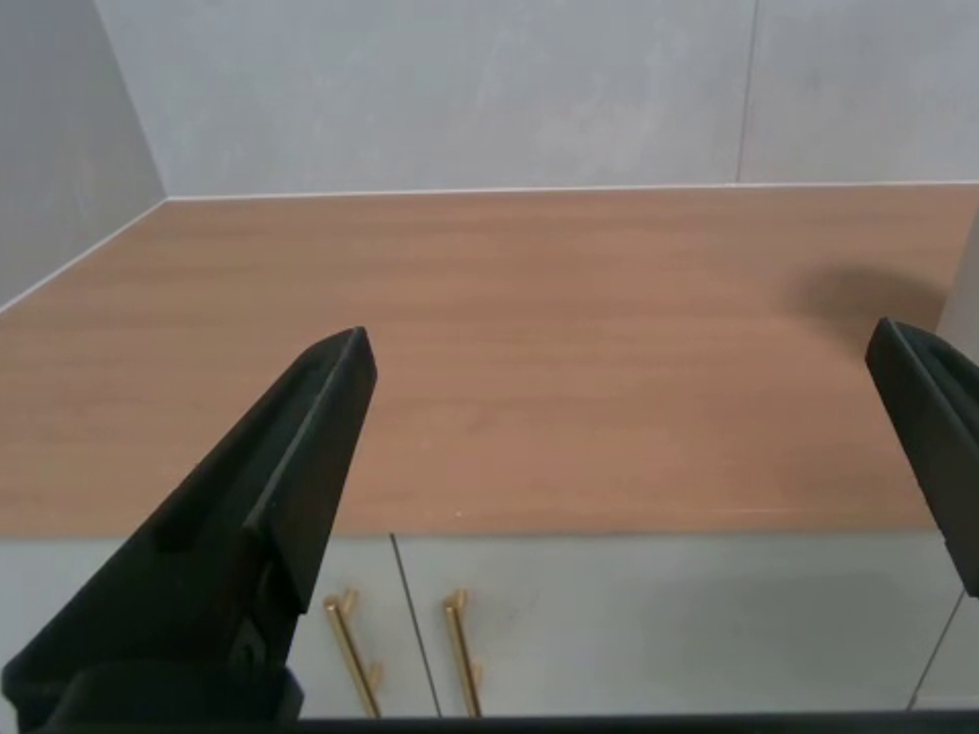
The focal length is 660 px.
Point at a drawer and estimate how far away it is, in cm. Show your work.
Pixel: (651, 622)
Edge pixels: (421, 626), (945, 623)
Size in the image = sqrt((945 - 421)^2 + (626 - 623)^2) = 524 px
Physical size ≈ 36.0 cm
Depth = focal length * physical size / size in the image = 660 * 36.0 / 524 = 45.3 cm
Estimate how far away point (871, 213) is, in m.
0.766
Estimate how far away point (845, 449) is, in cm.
40.8
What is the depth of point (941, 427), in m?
0.103
